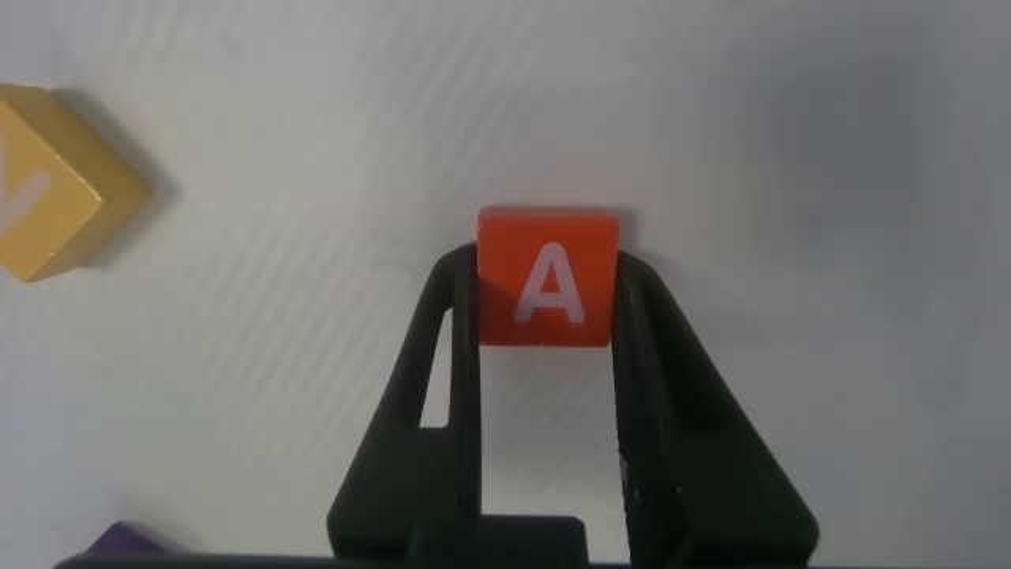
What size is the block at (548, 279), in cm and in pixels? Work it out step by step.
Actual size ≈ 3.1 cm
Edge pixels: (548, 207), (548, 345)
Size in pixels = 345 − 207 = 138 px
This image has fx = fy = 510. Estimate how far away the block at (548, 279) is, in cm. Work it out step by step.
Depth = focal length × actual size / size in pixels = 510 × 3.1 / 138 = 11.5 cm
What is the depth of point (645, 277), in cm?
11.0
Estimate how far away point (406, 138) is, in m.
0.118
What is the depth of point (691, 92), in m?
0.116
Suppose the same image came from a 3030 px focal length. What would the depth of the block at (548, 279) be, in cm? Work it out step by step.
Depth = focal length × actual size / size in pixels = 3030 × 3.1 / 138 = 68.1 cm
